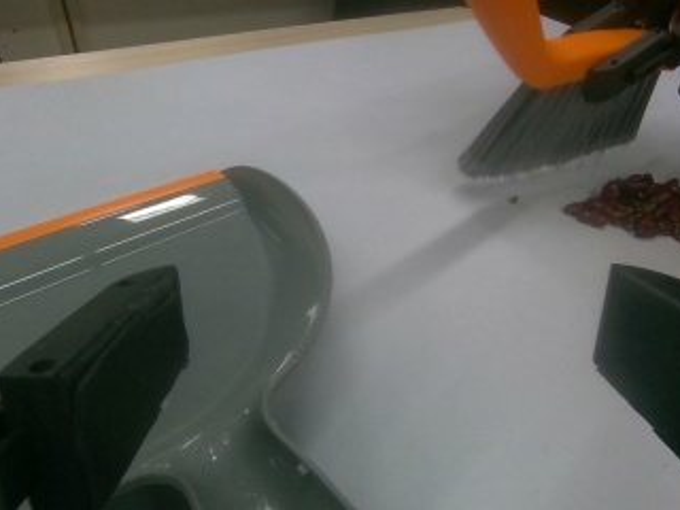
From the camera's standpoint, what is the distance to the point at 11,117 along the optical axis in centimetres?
27.8

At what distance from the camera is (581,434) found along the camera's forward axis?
166mm

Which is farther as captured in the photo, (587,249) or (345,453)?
(587,249)

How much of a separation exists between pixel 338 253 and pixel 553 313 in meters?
0.10

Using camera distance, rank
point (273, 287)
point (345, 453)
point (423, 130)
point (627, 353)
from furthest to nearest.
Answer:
point (423, 130), point (273, 287), point (345, 453), point (627, 353)

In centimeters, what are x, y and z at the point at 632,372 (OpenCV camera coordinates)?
(5.4, 2.2, 8.4)

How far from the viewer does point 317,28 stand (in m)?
0.52

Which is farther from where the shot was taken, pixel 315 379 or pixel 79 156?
pixel 79 156

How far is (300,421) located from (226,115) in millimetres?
223

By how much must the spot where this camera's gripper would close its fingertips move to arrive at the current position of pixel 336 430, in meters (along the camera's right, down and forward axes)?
(-0.012, 0.052, 0.044)

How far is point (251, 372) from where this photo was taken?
168 mm

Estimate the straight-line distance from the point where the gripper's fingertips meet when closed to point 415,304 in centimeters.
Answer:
9.5

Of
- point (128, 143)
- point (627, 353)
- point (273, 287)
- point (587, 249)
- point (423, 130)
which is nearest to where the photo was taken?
point (627, 353)

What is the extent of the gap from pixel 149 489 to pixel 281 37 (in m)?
0.47

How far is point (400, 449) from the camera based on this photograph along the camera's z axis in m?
0.15

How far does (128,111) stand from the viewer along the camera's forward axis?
29.9 cm

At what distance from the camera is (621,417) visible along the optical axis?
173 millimetres

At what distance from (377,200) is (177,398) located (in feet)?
0.49

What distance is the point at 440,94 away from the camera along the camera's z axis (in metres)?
0.38

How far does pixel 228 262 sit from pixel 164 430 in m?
0.08

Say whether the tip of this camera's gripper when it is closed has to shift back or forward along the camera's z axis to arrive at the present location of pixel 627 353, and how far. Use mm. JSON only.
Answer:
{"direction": "back", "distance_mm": 28}

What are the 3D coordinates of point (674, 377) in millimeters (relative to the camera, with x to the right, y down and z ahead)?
(56, 20, 76)

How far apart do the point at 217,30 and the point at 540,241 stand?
147.1 cm

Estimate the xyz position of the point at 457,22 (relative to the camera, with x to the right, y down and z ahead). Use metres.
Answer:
(0.138, -0.273, 0.538)

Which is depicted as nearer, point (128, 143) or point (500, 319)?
point (500, 319)

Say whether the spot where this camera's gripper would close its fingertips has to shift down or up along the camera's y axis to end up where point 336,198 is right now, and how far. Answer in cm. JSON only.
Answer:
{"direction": "up", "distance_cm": 3.9}

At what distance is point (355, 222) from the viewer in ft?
0.80
